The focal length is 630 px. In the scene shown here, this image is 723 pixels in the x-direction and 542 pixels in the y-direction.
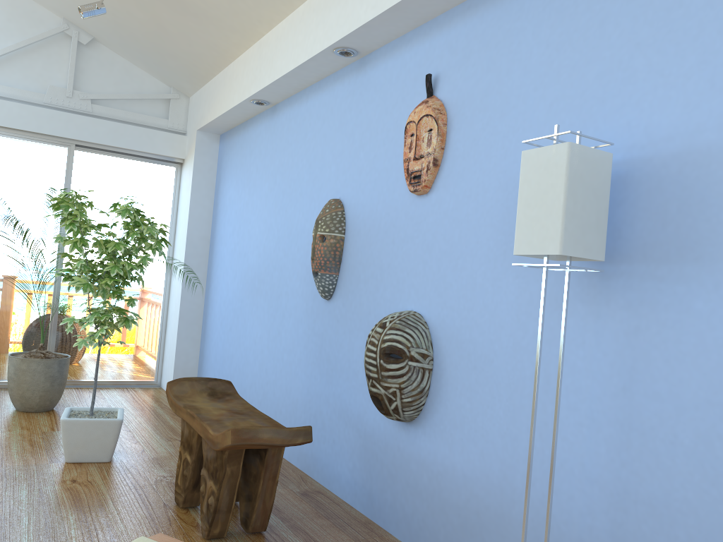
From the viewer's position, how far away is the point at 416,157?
8.59 ft

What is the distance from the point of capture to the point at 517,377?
2082mm

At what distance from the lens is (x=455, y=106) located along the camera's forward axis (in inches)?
98.5

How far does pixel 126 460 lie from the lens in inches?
130

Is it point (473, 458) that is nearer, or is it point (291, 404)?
point (473, 458)

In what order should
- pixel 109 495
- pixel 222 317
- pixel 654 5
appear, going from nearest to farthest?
1. pixel 654 5
2. pixel 109 495
3. pixel 222 317

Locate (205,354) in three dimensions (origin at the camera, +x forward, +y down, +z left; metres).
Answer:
(5.09, 0.68, 1.27)

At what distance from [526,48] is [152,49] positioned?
359 centimetres

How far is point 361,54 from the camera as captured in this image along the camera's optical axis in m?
3.19

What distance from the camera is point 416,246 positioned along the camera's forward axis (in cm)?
265

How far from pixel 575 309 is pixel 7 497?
7.95 ft

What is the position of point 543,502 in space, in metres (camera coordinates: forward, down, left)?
(1.94, 0.72, -0.56)

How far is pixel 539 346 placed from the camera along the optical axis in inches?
68.2

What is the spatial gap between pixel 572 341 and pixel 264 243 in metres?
2.65

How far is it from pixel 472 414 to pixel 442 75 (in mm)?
1375

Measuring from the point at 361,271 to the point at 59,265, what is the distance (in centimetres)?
313

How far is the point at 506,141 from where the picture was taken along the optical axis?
2.23 m

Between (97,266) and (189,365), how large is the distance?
213cm

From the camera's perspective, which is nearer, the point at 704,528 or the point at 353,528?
the point at 704,528

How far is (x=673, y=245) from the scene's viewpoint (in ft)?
5.39

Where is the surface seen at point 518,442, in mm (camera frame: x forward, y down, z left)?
(2051, 563, -515)

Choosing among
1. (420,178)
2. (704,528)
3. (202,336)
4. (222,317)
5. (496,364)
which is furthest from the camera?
(202,336)

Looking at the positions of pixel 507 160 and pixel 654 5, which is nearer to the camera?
pixel 654 5
